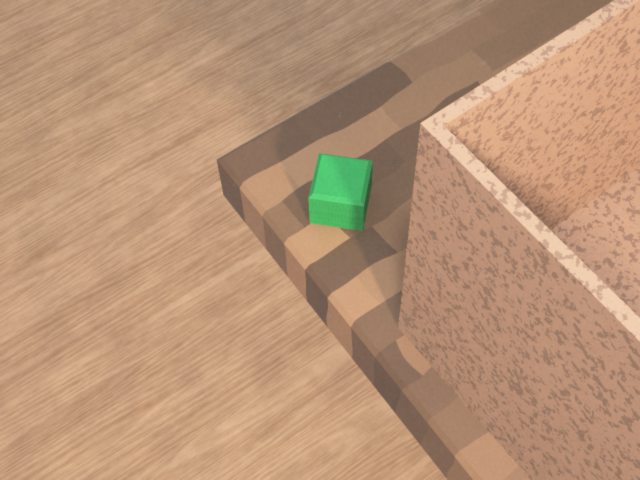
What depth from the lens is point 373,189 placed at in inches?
15.10

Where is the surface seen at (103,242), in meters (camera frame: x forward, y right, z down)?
(1.379, -0.300, 0.003)

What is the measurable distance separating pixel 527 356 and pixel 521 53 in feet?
0.598

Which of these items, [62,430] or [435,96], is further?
[62,430]

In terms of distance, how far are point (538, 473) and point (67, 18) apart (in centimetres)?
142.6

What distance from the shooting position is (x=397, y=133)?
1.301 feet

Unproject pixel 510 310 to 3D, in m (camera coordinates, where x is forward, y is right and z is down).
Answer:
(0.266, 0.051, 0.019)

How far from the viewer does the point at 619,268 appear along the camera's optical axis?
1.182 ft

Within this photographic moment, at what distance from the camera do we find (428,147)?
0.833 feet

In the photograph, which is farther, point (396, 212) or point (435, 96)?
point (435, 96)

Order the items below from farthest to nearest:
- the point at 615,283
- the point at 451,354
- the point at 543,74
1. the point at 615,283
2. the point at 451,354
3. the point at 543,74

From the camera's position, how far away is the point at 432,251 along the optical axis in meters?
0.289

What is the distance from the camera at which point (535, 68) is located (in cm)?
25.9

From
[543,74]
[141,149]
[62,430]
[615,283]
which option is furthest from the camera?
[141,149]

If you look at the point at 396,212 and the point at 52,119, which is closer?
the point at 396,212

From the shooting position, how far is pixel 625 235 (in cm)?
36.7

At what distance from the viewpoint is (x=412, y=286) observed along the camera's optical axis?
0.319 metres

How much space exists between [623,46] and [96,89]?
1.314 meters

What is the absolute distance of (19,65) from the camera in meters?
1.543

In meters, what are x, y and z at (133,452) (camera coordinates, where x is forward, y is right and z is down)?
(1.226, -0.230, 0.262)

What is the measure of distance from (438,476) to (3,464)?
532 mm

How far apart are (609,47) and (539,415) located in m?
0.107

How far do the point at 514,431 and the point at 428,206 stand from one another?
0.086 m
